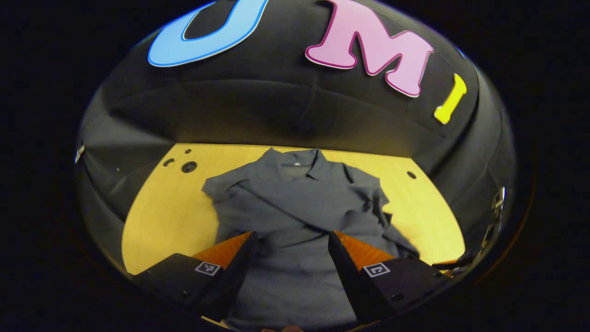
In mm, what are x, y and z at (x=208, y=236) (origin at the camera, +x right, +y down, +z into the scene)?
(-174, 151, 229)

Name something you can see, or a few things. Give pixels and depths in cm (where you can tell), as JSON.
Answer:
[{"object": "black cloth wall", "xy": [276, 110], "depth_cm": 35.0}, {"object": "grey collared garment", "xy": [295, 207], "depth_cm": 29.3}, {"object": "yellow wooden table", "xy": [170, 216]}]

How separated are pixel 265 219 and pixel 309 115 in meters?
0.31

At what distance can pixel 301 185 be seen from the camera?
0.36 metres

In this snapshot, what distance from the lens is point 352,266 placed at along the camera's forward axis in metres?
0.07

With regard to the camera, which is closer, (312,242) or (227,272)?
(227,272)

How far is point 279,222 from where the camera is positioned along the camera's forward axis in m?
0.26

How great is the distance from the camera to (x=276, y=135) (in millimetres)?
437

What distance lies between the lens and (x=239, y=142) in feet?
1.51

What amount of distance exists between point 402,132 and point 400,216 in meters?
0.34

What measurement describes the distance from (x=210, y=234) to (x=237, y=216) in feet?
0.25

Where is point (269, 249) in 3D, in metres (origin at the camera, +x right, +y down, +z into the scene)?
(-0.045, 0.161, 0.226)

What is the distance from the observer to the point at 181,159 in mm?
395

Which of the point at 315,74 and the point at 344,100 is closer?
the point at 315,74

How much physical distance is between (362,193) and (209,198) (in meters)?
0.37

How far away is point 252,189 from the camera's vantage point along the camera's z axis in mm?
277

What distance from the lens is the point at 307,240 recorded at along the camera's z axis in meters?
0.24

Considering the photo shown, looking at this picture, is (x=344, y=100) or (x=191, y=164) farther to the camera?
(x=191, y=164)
